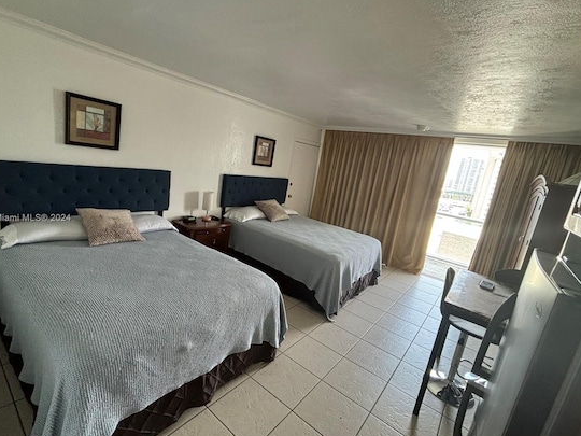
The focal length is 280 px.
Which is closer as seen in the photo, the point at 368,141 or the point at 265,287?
the point at 265,287

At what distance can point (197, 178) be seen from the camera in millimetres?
3551

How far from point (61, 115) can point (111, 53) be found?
0.70 m

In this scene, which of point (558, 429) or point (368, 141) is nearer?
point (558, 429)

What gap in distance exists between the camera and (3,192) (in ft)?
6.91

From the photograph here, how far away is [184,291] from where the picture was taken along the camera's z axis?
5.68ft

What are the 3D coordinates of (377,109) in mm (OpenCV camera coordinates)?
(1001, -1268, 3358)

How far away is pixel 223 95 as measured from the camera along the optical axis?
11.5 feet

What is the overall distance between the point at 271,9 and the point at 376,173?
3856mm

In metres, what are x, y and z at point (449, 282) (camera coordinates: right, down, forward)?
(1.17, 0.48, 2.15)

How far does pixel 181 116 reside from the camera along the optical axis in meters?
3.17

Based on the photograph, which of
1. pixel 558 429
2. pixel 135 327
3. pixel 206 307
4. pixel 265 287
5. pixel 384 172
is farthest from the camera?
pixel 384 172

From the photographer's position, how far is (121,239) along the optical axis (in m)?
2.40

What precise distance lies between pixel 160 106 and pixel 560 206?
142 inches

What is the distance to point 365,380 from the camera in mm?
2219

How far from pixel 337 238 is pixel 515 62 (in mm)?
2332

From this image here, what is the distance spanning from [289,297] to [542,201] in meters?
2.48

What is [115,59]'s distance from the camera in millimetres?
2541

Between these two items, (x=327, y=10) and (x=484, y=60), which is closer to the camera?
(x=327, y=10)

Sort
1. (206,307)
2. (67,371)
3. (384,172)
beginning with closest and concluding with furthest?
(67,371) < (206,307) < (384,172)

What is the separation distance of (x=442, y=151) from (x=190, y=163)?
3.68m

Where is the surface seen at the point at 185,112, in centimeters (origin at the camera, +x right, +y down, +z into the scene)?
(-121, -121, 320)

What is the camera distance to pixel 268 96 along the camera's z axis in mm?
3422
